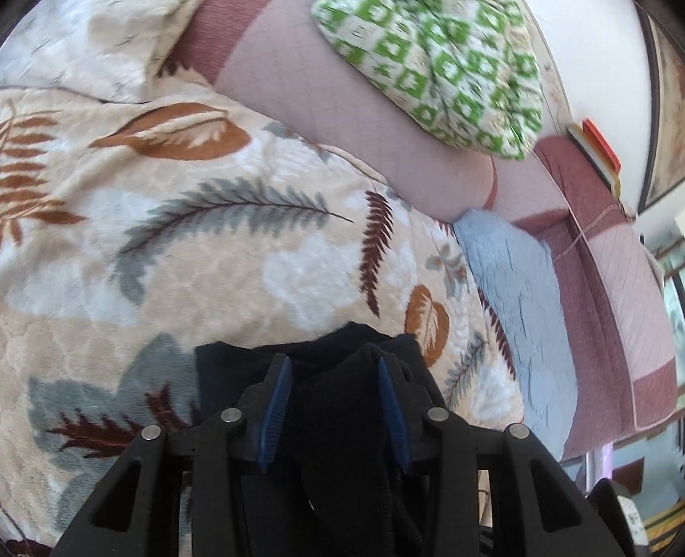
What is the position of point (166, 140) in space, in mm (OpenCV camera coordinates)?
(-155, -125, 187)

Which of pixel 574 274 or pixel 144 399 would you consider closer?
pixel 144 399

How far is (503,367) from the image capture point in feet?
1.315

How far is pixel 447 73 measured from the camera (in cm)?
27.1

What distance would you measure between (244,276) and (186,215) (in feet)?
0.215

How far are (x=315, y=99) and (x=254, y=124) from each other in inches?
3.90

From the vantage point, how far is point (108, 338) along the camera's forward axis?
111 millimetres

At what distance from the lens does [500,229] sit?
21.32 inches

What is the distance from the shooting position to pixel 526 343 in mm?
431

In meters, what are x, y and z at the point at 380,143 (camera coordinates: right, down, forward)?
(0.063, -0.220, 0.410)

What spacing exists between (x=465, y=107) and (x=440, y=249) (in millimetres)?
283

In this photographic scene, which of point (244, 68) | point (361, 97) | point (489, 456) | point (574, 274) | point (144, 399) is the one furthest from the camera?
point (574, 274)

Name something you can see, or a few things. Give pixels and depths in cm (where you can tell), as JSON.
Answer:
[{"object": "green-and-white patterned quilt", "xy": [440, 62], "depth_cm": 26.6}, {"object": "red book", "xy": [601, 144]}, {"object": "light blue cloth", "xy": [521, 301], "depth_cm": 46.5}, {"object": "pink quilted bolster", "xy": [382, 134], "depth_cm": 39.6}, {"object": "blanket", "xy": [230, 256], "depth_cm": 19.4}]

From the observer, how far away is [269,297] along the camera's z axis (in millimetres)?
206

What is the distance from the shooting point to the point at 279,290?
21.4 cm

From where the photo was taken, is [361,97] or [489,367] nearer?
[361,97]

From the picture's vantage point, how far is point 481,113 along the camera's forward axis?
0.287m

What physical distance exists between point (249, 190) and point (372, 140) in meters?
0.255
